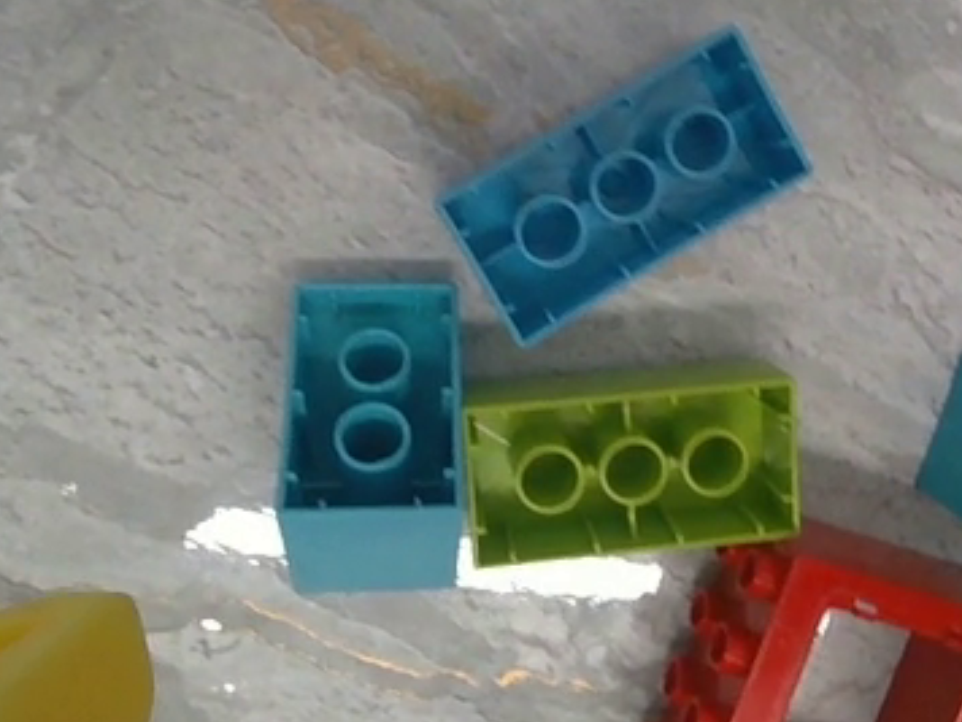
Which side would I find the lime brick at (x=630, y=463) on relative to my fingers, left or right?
My answer: right.
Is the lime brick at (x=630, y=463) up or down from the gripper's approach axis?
Move the gripper down.
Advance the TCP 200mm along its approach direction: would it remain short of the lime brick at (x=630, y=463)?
no
